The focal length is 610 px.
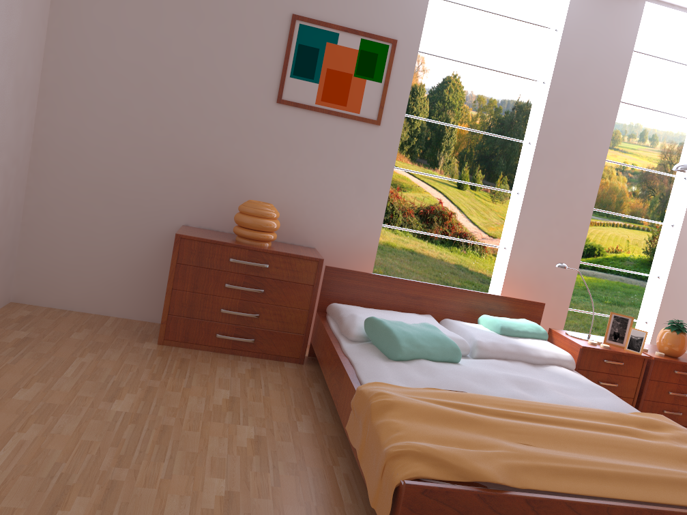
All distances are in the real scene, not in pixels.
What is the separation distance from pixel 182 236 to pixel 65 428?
4.17ft

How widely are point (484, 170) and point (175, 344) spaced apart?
3.80m

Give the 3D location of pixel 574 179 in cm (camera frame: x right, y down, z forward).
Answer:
(153, -52, 399)

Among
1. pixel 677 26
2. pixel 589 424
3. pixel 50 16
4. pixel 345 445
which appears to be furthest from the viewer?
pixel 677 26

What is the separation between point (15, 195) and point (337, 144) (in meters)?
1.83

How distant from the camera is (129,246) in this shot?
11.8ft

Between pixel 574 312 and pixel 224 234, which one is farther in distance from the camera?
pixel 574 312

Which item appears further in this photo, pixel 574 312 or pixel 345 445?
pixel 574 312

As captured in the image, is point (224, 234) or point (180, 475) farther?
point (224, 234)

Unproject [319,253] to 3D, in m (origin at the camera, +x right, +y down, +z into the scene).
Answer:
(-0.14, -0.02, 3.58)

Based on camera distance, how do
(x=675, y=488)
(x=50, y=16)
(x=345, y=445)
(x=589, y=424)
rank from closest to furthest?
(x=675, y=488), (x=589, y=424), (x=345, y=445), (x=50, y=16)

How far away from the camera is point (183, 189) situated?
3587mm

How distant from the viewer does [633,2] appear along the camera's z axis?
12.7ft

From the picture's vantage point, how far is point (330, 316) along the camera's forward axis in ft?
11.2

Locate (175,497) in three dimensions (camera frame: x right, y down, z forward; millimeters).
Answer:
(-527, 754, 1902)

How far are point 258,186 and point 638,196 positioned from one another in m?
4.10

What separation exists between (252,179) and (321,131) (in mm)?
509

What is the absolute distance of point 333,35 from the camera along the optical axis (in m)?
3.58

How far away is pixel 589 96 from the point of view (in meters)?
3.92

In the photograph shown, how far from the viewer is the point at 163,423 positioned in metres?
2.39

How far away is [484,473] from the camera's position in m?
1.75

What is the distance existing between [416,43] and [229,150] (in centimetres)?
131

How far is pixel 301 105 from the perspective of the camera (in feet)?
11.8
